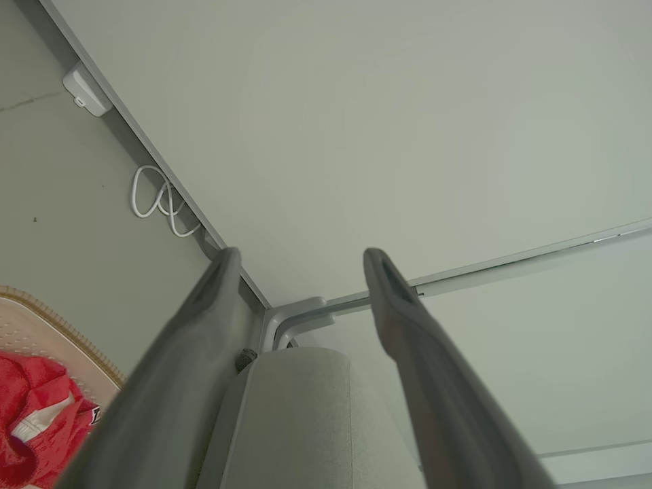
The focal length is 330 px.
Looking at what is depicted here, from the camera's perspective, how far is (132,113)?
652 millimetres

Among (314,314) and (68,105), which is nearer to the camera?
(68,105)

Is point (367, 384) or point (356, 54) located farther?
point (367, 384)

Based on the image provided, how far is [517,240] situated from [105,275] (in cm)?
89.1

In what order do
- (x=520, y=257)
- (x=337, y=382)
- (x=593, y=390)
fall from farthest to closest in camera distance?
1. (x=593, y=390)
2. (x=520, y=257)
3. (x=337, y=382)

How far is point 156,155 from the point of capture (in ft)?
2.323

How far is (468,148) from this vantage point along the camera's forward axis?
0.671 meters

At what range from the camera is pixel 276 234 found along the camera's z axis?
824 millimetres

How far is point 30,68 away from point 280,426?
0.790m

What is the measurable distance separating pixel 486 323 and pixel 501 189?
1.427ft

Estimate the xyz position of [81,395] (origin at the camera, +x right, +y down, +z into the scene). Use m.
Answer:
(-0.295, 0.183, 0.383)

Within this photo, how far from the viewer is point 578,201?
2.399 ft

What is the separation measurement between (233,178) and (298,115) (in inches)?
8.20

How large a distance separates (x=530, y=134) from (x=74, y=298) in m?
0.880

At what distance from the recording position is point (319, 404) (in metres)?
0.608

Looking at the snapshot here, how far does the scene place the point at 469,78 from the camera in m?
0.593

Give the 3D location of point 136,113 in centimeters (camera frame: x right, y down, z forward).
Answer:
(-38.9, -27.0, 65.2)

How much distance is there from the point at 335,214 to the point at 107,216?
0.477 m

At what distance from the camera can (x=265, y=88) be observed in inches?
24.26

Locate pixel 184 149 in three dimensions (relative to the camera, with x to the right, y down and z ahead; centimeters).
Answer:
(-30.5, -20.5, 69.6)

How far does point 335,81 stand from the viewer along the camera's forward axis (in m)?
0.605

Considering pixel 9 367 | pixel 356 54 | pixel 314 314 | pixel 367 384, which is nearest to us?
pixel 9 367

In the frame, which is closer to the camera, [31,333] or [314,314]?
[31,333]
